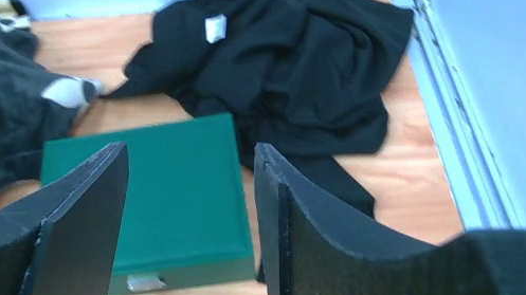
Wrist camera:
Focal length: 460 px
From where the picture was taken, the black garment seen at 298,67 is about 0.57 m away.
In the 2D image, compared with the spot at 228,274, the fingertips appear higher.
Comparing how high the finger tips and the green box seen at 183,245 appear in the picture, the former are higher.
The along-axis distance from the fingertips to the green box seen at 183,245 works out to 0.10 m.
